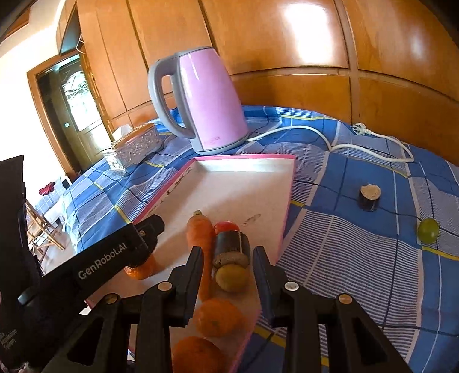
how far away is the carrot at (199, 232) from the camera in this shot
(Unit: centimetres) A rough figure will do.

About 18 centimetres from the camera.

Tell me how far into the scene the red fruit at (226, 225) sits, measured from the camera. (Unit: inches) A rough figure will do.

7 inches, roughly.

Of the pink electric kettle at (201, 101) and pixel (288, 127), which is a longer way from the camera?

Pixel (288, 127) is the more distant one.

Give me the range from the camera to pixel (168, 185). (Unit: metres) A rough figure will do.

0.29 metres.

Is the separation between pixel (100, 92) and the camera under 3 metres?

Yes

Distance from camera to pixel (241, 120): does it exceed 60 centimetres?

No

